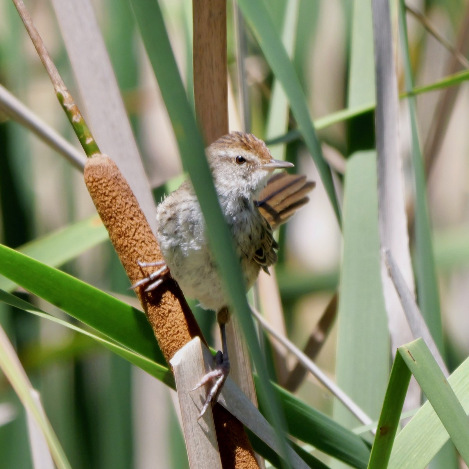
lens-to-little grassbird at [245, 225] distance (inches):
11.4
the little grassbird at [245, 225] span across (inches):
1.7
